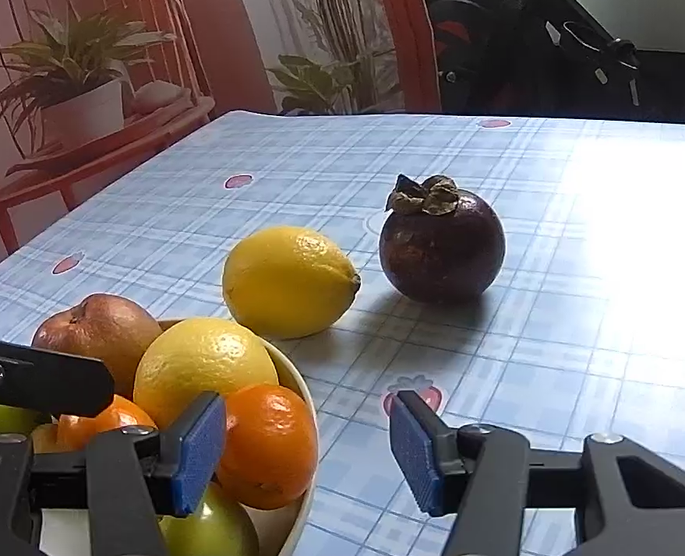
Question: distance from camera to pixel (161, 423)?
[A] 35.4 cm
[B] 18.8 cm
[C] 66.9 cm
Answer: B

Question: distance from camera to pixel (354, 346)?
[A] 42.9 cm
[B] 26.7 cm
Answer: B

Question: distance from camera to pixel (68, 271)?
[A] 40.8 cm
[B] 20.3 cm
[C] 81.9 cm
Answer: A

